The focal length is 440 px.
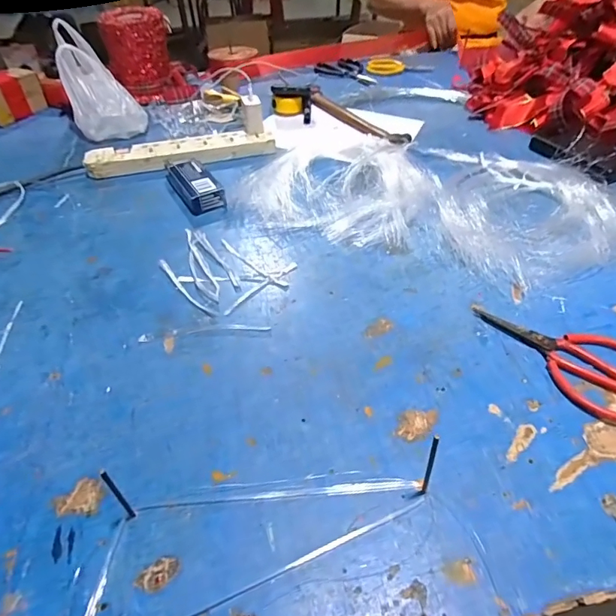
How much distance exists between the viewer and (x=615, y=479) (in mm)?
365

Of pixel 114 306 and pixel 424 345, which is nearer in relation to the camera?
pixel 424 345

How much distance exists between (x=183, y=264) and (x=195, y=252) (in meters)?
0.027

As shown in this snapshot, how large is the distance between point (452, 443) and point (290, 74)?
0.949 meters

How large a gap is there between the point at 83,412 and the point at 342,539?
0.264 meters

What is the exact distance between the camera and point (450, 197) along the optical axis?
25.78 inches

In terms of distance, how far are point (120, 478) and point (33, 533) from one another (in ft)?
0.228

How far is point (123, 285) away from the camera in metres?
0.545

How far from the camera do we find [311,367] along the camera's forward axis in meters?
0.455

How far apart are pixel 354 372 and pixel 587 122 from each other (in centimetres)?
69.2

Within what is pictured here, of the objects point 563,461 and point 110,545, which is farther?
point 563,461

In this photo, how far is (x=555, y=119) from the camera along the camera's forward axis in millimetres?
780

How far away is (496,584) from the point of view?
0.316 meters

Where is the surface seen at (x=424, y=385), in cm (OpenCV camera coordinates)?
(11.4, 7.6, 43.5)

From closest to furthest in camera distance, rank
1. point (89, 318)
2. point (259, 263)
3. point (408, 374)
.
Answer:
point (408, 374), point (89, 318), point (259, 263)

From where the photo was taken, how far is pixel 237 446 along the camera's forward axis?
39.3cm

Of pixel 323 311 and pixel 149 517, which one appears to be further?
pixel 323 311

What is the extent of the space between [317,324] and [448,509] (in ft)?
0.737

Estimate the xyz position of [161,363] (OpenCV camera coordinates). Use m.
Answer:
(-0.152, 0.057, 0.462)

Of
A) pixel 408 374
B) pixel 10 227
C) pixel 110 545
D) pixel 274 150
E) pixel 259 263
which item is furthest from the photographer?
pixel 274 150

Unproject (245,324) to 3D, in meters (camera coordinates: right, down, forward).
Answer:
(-0.070, 0.019, 0.494)

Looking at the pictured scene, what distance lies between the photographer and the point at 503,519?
34.5cm

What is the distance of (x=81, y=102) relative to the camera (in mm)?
801
